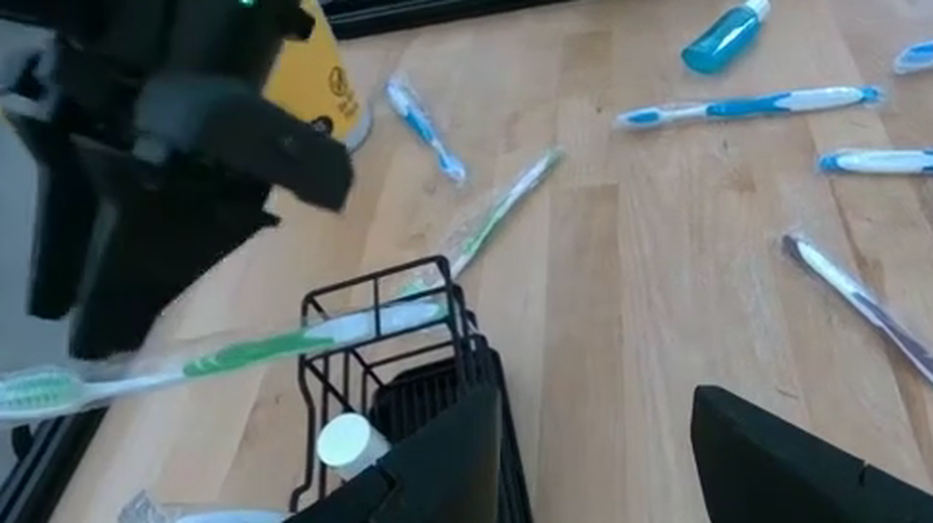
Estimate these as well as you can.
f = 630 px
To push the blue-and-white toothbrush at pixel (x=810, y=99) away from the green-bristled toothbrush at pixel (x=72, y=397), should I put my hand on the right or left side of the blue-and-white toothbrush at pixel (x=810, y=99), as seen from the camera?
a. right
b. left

b

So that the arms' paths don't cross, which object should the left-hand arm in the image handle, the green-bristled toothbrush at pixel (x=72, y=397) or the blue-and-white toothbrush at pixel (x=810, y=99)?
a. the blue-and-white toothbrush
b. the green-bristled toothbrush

b

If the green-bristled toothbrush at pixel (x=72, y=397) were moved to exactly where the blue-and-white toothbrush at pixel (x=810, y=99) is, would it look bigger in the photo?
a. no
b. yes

a

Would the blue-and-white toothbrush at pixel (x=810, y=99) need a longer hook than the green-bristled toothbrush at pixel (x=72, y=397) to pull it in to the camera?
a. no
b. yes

b

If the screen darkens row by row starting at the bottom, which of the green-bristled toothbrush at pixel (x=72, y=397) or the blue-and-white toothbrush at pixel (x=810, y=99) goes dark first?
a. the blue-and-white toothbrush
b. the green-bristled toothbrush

b

